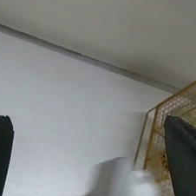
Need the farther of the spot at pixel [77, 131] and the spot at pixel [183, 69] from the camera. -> spot at pixel [183, 69]
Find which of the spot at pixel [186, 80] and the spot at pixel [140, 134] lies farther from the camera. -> spot at pixel [186, 80]
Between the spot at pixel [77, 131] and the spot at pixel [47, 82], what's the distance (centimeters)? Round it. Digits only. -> 12
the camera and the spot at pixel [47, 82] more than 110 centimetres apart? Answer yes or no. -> no
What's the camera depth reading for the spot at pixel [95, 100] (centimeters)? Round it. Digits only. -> 75
